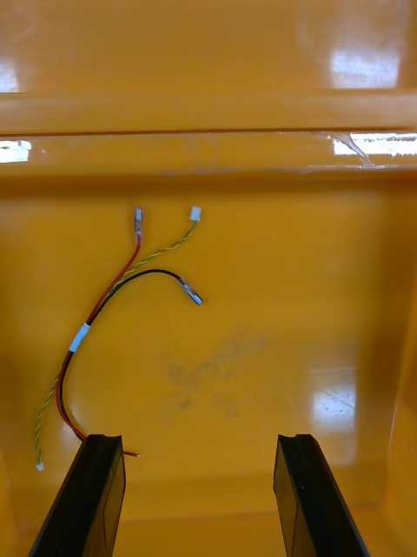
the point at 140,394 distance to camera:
10 inches.
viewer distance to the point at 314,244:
9 inches.
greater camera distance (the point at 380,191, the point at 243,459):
The point at 243,459.
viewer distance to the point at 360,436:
11 inches.
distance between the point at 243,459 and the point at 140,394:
4 inches.
